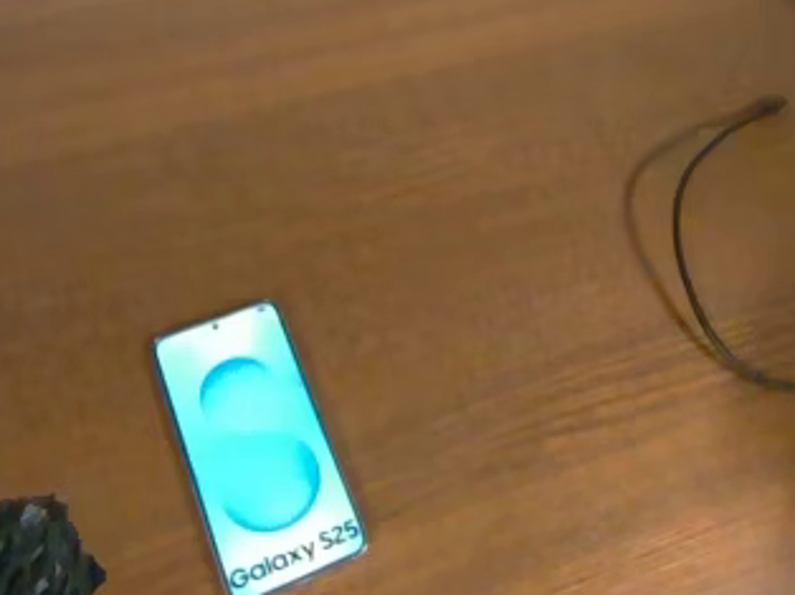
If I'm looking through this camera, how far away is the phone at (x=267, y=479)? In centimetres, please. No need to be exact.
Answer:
41 centimetres from the camera.
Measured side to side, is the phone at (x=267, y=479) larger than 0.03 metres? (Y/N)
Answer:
Y
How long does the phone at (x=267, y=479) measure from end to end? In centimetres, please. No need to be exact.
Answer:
Estimated 14 centimetres.
